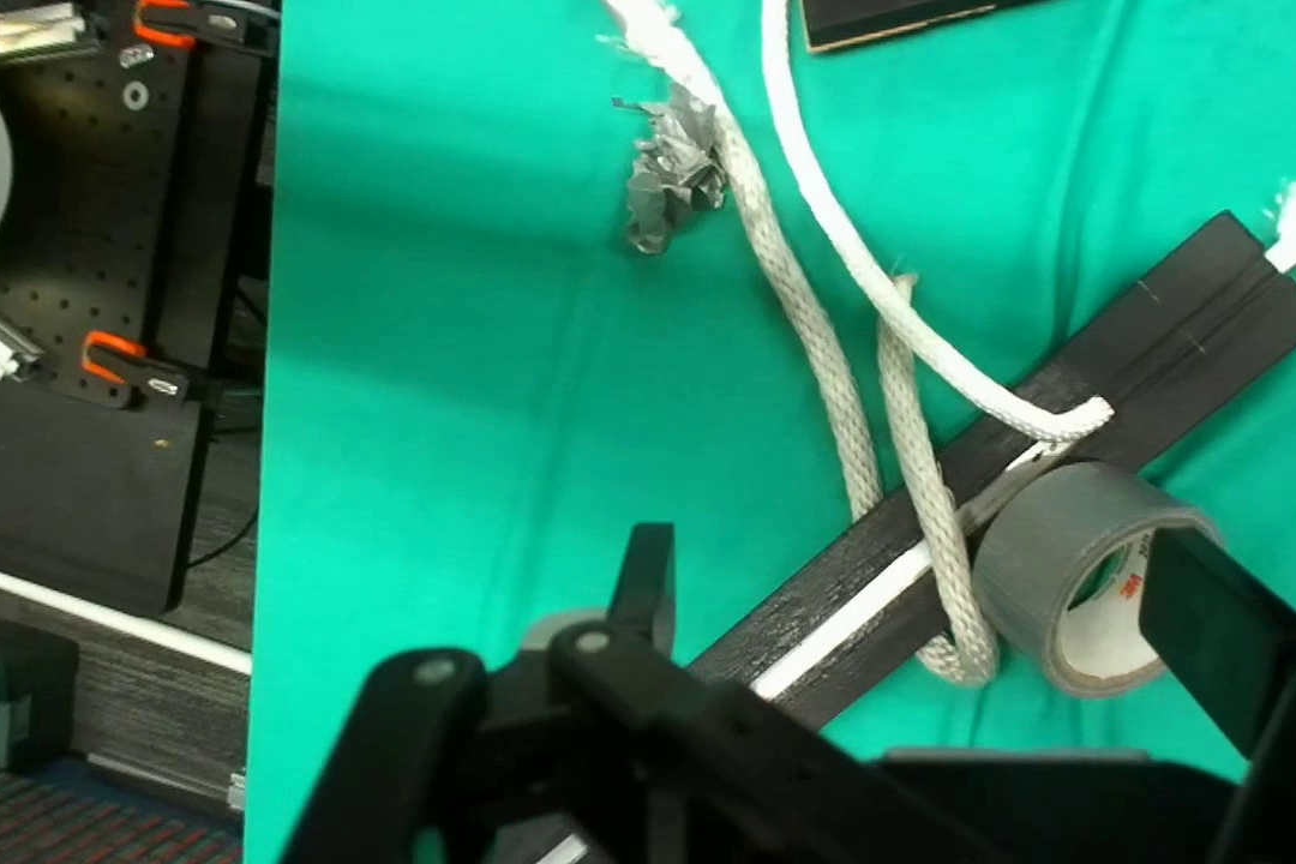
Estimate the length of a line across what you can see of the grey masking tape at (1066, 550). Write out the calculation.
True span ~ 9.5 cm
Edges: (1044, 672), (1128, 473)
Span in pixels = sqrt((1128 - 1044)**2 + (672 - 473)**2) = 216 px
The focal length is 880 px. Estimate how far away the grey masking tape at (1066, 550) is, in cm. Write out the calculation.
Depth = focal length * true span / span in pixels = 880 * 9.5 / 216 = 38.7 cm
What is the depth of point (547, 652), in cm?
11.3
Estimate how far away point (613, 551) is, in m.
0.48
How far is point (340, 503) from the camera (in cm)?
51.7
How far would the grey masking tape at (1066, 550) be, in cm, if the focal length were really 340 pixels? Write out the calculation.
Depth = focal length * true span / span in pixels = 340 * 9.5 / 216 = 15.0 cm
